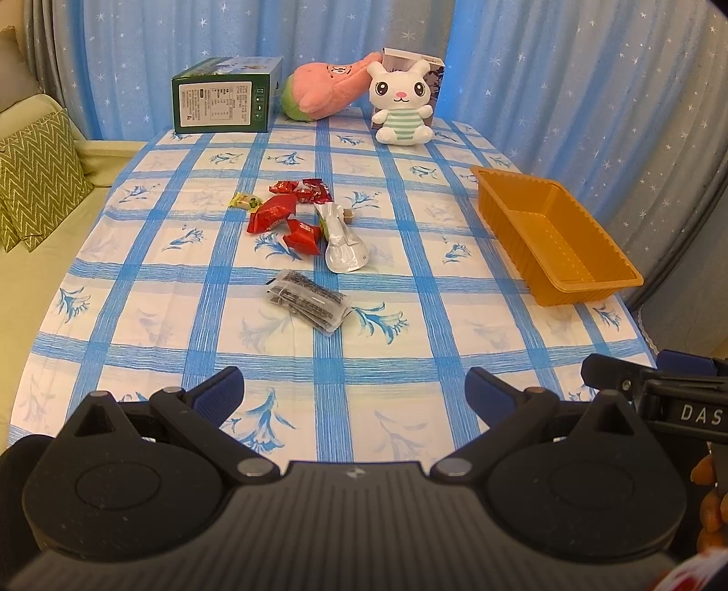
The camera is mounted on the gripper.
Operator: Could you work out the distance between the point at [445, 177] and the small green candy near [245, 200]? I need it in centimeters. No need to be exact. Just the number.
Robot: 37
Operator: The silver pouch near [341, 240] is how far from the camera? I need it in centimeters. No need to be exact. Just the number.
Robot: 40
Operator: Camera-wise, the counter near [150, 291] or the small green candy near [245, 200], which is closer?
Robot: counter
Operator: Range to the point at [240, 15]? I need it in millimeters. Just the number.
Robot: 709
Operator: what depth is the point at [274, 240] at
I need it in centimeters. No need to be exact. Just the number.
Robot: 42
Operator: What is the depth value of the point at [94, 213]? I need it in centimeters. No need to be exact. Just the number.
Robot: 91
